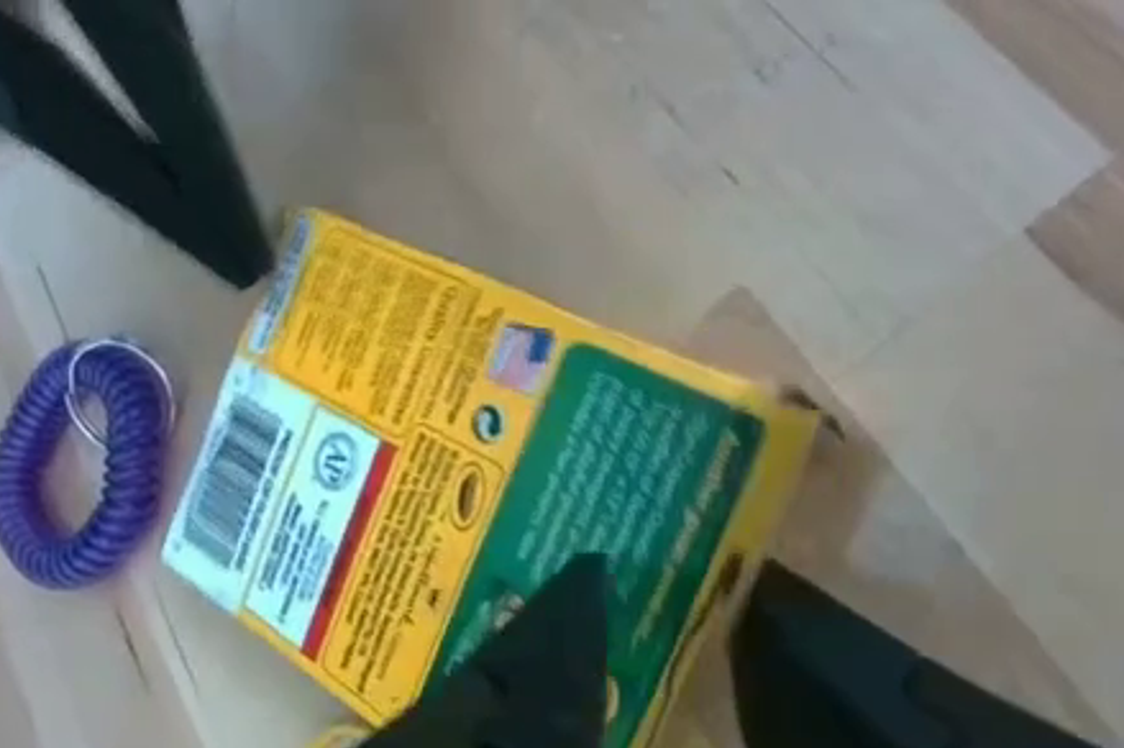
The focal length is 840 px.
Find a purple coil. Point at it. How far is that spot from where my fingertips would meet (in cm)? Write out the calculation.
Where the fingertips would meet: at (684, 599), depth ≈ 10.9 cm
Purple coil: at (57, 559), depth ≈ 17.6 cm
Forward = object depth - fingertip depth = 17.6 - 10.9 = 6.7 cm
Right of the fingertips ≈ -12.7 cm
Down from the fingertips ≈ 0.3 cm
Total distance = √(forward² + right² + down²) = √(6.7² + (-12.7)² + 0.3²) = 14.4 cm
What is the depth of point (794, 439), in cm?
11.3
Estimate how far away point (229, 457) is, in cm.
15.5
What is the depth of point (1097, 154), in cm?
11.3
